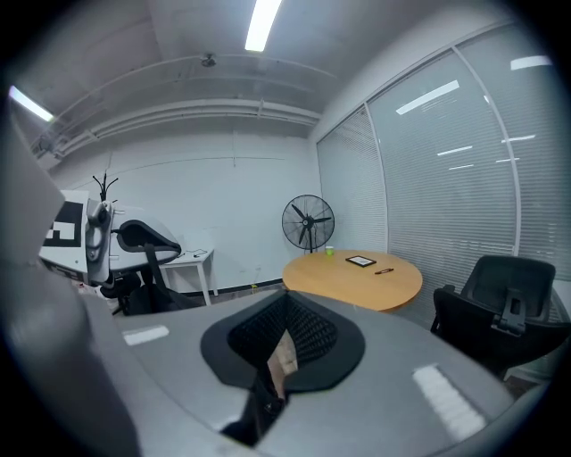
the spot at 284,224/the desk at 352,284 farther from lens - the spot at 284,224
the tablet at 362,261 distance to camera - 96 cm
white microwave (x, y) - no white microwave visible
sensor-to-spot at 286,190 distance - 218 cm
